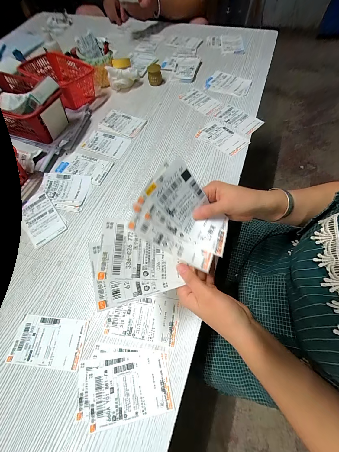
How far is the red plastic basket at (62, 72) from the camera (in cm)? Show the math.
Endpoints: (34, 56), (92, 101)
True size ≈ 24.1 cm
Apparent size = √((92 - 34)² + (101 - 56)²) = 73 px
Focal length ≈ 180 px
Distance from the camera = focal length · true size / apparent size = 180 · 24.1 / 73 = 59.4 cm
